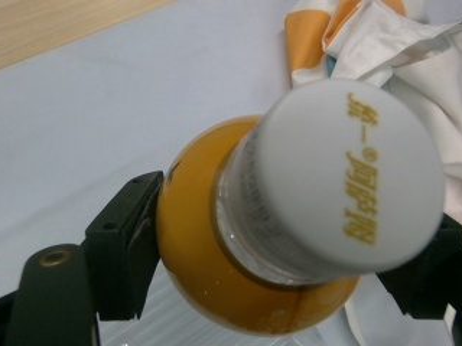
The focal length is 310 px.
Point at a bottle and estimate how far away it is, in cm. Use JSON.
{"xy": [301, 201], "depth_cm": 4.6}
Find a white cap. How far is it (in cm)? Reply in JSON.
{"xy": [334, 172], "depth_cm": 4.7}
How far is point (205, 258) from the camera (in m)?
0.07
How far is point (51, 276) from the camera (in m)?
0.06
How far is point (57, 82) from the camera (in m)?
0.30
